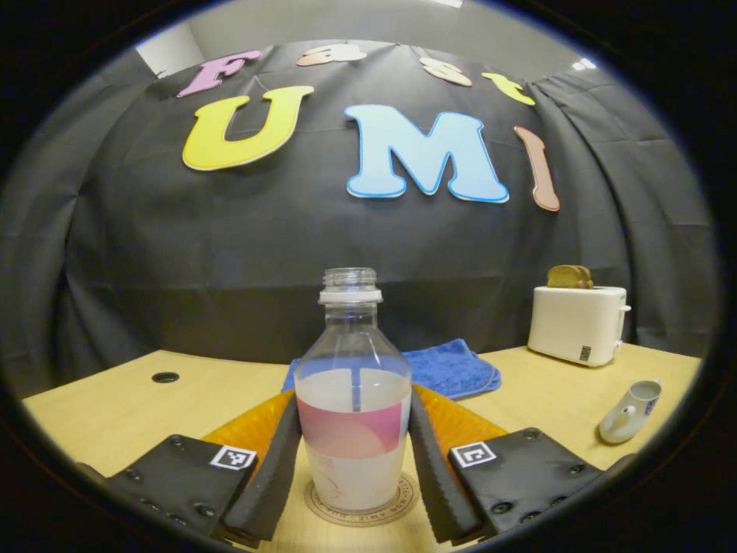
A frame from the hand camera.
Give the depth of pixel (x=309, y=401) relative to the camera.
98 millimetres.

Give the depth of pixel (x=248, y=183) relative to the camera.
446 millimetres.

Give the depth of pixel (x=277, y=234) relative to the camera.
456 millimetres.

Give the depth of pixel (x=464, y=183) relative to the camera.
504 millimetres.

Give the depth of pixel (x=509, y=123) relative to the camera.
558 millimetres.

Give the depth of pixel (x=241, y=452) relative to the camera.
56 millimetres.

